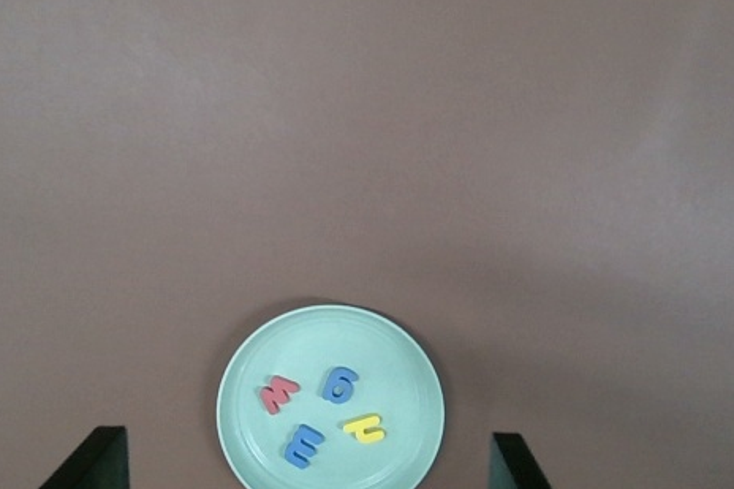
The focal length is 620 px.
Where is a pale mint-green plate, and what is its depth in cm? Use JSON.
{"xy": [353, 480], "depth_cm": 56.2}
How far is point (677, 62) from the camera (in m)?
0.540
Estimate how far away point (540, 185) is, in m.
0.547
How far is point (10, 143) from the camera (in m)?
0.530
